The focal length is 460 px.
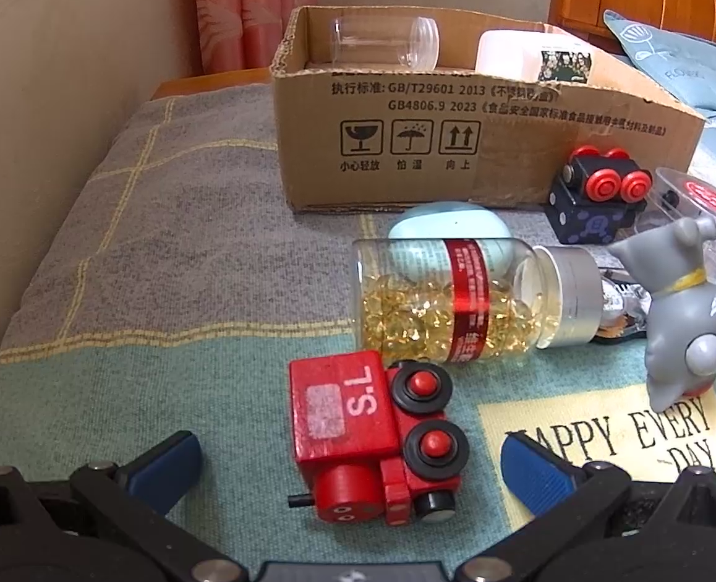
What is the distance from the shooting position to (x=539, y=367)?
173 millimetres

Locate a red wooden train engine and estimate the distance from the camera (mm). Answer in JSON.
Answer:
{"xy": [373, 438], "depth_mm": 122}

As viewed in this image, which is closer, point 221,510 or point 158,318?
point 221,510

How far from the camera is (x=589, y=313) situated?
0.155 m

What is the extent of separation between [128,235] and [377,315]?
0.158 meters

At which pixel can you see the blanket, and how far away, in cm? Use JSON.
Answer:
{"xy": [172, 258], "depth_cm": 21.5}

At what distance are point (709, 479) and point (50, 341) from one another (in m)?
0.246

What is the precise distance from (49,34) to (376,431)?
33.0cm

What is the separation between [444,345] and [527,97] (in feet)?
0.438

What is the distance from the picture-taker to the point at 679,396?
0.491 feet

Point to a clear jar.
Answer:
(385, 42)

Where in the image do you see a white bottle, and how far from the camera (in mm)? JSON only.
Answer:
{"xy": [533, 57], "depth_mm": 253}

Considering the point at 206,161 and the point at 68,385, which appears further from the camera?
the point at 206,161

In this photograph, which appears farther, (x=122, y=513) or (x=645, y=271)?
(x=645, y=271)

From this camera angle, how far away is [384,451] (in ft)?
0.394

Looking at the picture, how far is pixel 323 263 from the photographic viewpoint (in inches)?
8.39

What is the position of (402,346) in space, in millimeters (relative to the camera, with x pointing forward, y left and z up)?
(153, -15, -18)

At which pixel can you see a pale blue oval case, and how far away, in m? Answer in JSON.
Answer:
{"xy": [450, 224], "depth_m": 0.202}

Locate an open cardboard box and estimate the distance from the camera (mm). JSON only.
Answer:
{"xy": [450, 153], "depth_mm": 220}

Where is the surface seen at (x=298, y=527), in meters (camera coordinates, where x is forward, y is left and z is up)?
(0.129, 0.018, -0.073)

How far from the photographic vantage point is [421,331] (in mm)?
150

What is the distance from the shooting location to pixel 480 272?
14.9 cm

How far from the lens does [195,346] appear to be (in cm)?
17.8
